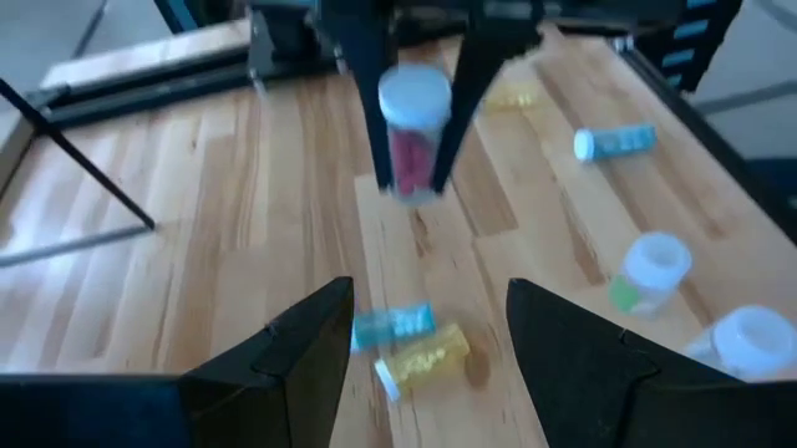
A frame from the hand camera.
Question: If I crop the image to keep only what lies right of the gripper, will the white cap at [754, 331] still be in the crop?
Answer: yes

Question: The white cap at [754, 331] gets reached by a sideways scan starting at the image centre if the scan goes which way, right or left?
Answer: right

